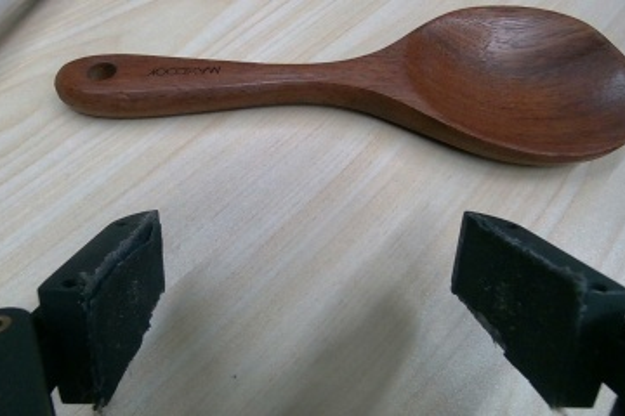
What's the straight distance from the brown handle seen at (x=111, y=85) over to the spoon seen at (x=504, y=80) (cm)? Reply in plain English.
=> Roughly 15.3 cm in a straight line.
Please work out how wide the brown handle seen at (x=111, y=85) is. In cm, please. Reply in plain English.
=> Something like 1.9 cm.
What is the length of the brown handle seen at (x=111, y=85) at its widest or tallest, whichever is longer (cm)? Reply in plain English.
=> I'd say 10.3 cm.
